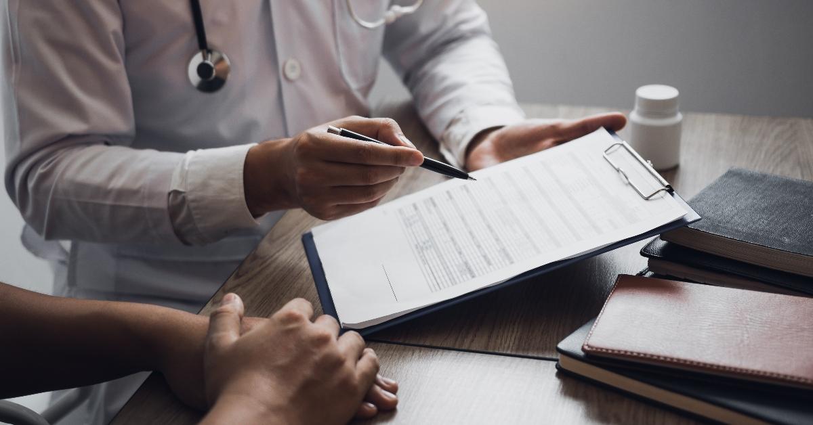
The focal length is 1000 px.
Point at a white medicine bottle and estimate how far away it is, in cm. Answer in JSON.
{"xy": [656, 125], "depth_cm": 96.8}
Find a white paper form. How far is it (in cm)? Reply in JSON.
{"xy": [482, 230], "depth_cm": 84.1}
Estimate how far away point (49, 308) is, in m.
0.780
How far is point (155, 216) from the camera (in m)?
0.904
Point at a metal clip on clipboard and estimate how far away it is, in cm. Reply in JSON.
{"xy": [643, 163], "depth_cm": 84.9}
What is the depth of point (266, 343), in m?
0.712
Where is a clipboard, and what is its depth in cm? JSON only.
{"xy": [526, 275], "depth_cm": 77.7}
